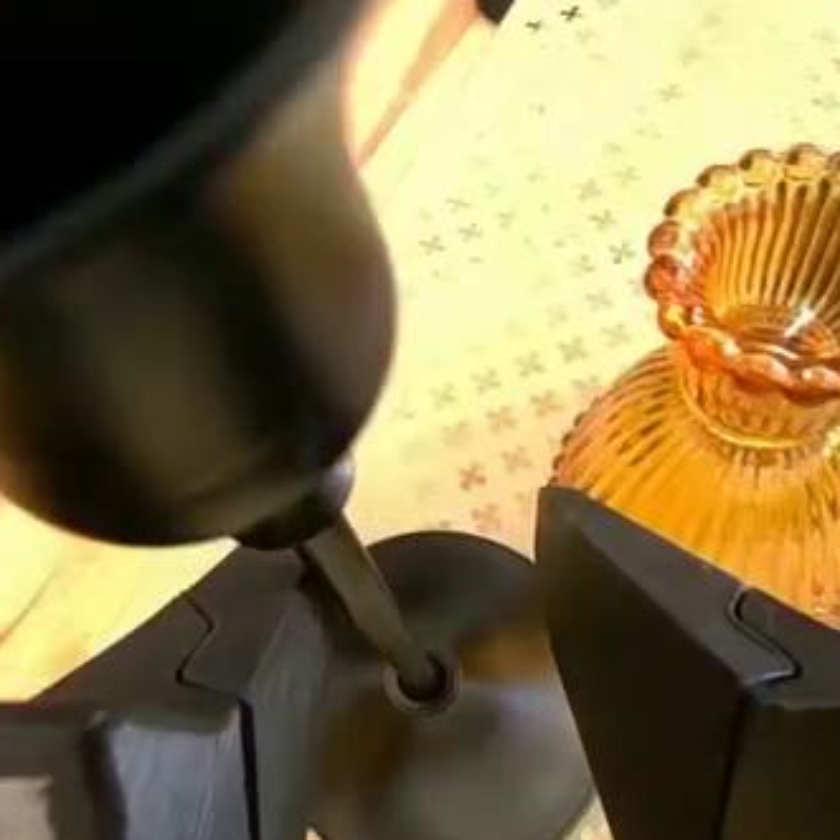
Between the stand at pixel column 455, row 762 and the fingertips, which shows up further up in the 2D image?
the fingertips
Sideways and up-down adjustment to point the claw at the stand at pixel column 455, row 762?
0.2 in to the right, then 2.4 in down
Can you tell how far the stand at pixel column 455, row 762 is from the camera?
6.0 in
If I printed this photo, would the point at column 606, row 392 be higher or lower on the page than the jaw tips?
higher
